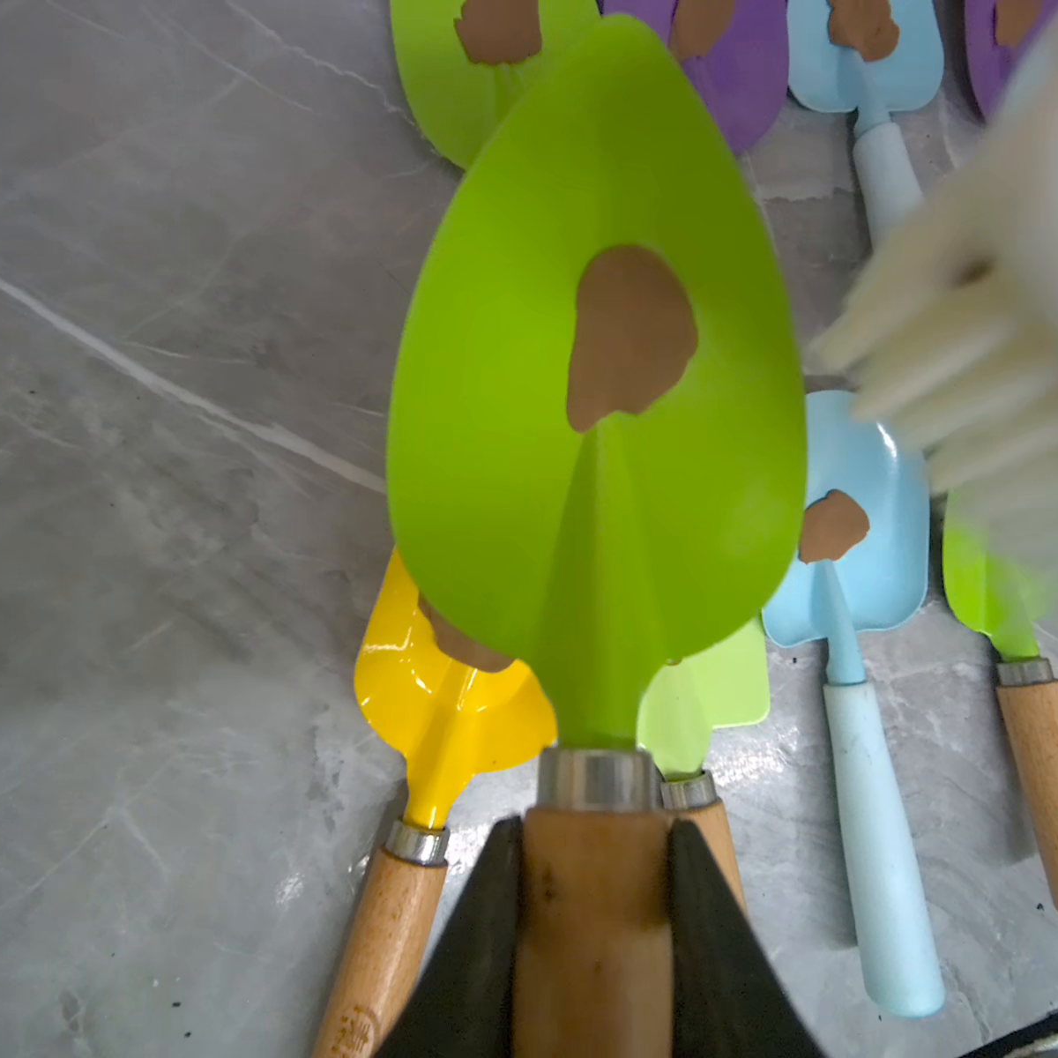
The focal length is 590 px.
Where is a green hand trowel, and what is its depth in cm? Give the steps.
Pixel: (597, 494)
Edges: (396, 534), (798, 534)
Apparent size = 798 - 396 = 402 px
True size ~ 6.8 cm
Distance from the camera = focal length * true size / apparent size = 590 * 6.8 / 402 = 10.0 cm
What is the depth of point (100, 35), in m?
0.18
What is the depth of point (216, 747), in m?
0.18
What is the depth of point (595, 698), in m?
0.09
